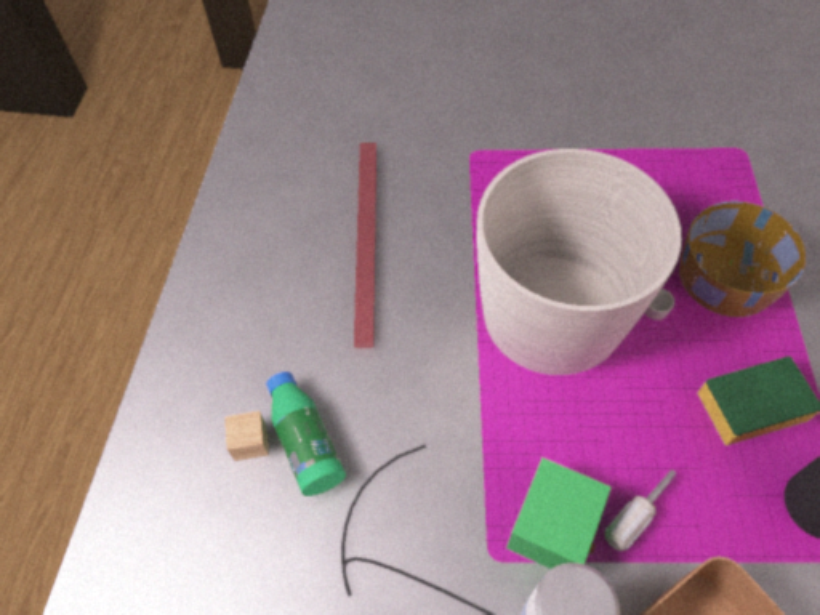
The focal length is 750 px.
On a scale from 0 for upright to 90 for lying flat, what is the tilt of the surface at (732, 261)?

90 degrees

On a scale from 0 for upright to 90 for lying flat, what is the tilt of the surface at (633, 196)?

4 degrees

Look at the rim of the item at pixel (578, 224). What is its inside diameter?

0.183m

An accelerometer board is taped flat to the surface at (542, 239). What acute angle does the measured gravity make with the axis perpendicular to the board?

83 degrees

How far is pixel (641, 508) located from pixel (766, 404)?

0.174m

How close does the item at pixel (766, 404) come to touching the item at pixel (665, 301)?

0.092m

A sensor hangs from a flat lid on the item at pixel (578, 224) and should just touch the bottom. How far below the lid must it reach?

0.164m

